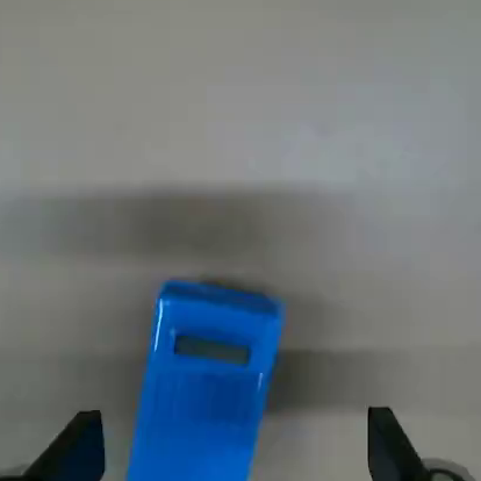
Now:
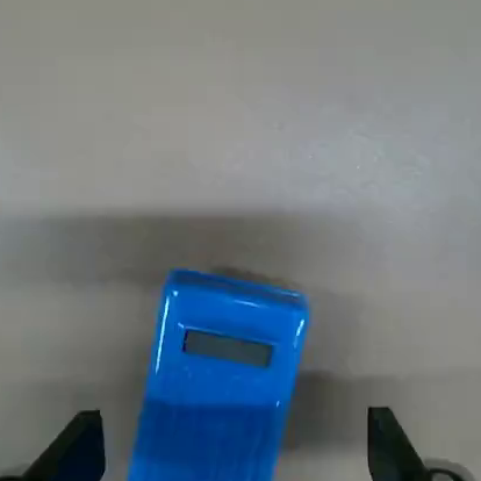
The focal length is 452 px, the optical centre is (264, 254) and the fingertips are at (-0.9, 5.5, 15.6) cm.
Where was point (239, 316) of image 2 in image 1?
[223, 323]
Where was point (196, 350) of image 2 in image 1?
[186, 352]
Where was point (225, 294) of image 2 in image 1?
[211, 304]
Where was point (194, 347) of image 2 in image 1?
[184, 350]
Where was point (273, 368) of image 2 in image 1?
[252, 367]
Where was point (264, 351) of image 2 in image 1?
[244, 352]
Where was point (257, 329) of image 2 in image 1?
[238, 334]
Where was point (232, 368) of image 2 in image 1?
[217, 367]
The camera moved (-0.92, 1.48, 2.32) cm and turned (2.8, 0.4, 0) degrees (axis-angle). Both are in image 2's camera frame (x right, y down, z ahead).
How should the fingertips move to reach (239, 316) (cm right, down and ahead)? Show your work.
In image 1: (223, 323)
Lens distortion: small
Without the rotation = (223, 323) rotated by (-2.8, -0.4, 0) degrees = (219, 346)
Shift in y = 346 - 316 = 30 px
Pixels from centre = 346 - 254 = 92 px
Depth = (focal length × move down - pixels from centre × move ahead) / shift = (452 × 1.48 - 92 × 2.32) / 30 = (668.96 - 213.44) / 30 = 455.52 / 30 = 15.2 cm
Right of the camera = (x - centre x) × depth / focal length = (239 - 264) × 15.2 / 452 = -0.8 cm
Down from the camera = (y - centre y) × depth / focal length = (316 - 254) × 15.2 / 452 = 2.1 cm
Offset = (right, down, depth) - fingertips = (-0.8, 2.1, 15.2) - (-0.9, 5.5, 15.6) = (0.1, -3.4, -0.4) cm
Between the fingers? no
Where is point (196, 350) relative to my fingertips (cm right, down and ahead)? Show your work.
In image 1: (186, 352)
Lens distortion: small
Without the rotation = (186, 352) rotated by (-2.8, -0.4, 0) degrees = (182, 376)
Shift in y = 376 - 350 = 26 px
Pixels from centre = 376 - 254 = 122 px
Depth = (focal length × move down - pixels from centre × move ahead) / shift = (452 × 1.48 - 122 × 2.32) / 26 = (668.96 - 283.04) / 26 = 385.92 / 26 = 14.8 cm
Right of the camera = (x - centre x) × depth / focal length = (196 - 264) × 14.8 / 452 = -2.2 cm
Down from the camera = (y - centre y) × depth / focal length = (350 - 254) × 14.8 / 452 = 3.1 cm
Offset = (right, down, depth) - fingertips = (-2.2, 3.1, 14.8) - (-0.9, 5.5, 15.6) = (-1.3, -2.4, -0.8) cm
Between the fingers? no
